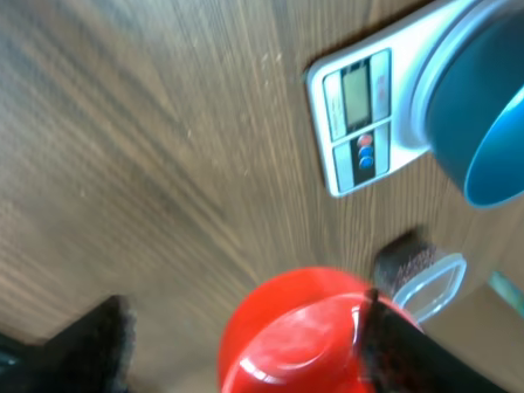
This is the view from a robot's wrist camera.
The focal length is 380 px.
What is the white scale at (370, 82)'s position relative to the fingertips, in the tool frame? right 9.0 centimeters / up 1.5 centimeters / forward 21.8 centimeters
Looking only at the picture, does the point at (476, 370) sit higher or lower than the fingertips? lower
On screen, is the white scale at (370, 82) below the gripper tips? no
